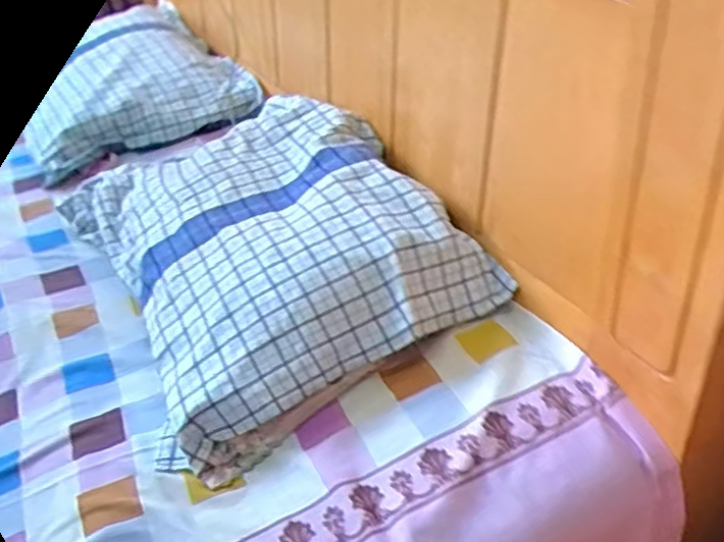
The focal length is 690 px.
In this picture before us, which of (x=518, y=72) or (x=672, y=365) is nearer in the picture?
(x=672, y=365)

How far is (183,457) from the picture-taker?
2.175ft

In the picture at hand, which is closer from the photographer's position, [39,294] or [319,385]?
[319,385]

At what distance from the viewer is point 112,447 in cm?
69.1

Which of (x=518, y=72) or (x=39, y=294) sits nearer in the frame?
(x=518, y=72)

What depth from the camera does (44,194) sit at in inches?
42.17

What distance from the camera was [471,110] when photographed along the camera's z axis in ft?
2.436

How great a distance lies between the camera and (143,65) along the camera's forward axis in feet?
3.938

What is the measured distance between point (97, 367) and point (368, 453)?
0.353 m

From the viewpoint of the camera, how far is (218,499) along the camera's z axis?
637mm

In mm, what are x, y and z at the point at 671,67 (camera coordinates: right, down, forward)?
(211, -139, 474)

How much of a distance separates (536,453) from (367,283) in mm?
230

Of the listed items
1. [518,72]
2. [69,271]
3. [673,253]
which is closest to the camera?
[673,253]

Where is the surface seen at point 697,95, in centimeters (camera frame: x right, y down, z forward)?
(22.2, -11.6, 46.0)

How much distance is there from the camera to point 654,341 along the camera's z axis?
59.0cm

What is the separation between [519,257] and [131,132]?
0.736m

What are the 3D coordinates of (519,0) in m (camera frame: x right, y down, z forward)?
(0.147, -0.253, 0.649)

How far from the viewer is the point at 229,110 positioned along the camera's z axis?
1.203 metres

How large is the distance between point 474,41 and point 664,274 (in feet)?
0.991

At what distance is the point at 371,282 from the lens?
71.0cm

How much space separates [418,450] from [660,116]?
0.345 metres

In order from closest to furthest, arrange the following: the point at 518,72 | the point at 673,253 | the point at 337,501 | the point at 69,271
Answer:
the point at 673,253, the point at 337,501, the point at 518,72, the point at 69,271

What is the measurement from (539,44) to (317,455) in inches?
17.17
